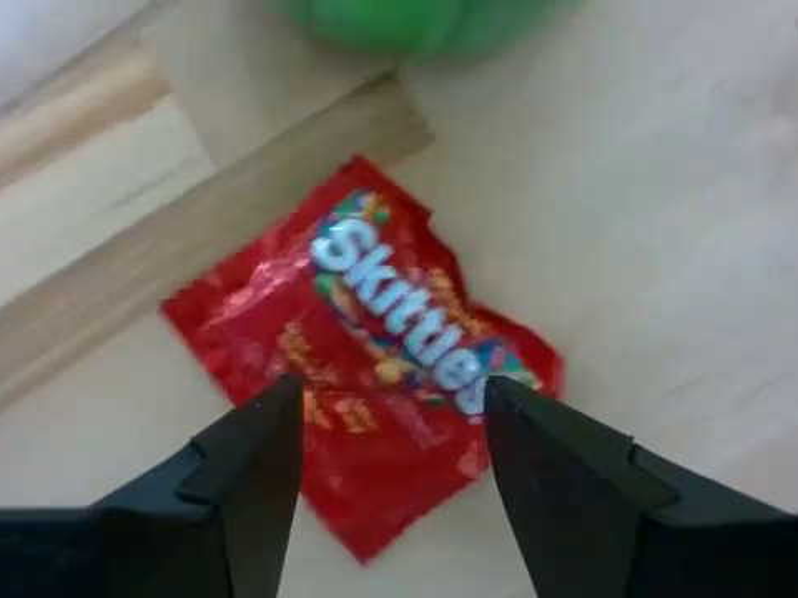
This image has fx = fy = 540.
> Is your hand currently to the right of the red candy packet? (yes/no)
yes
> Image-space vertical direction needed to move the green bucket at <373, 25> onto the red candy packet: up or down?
down
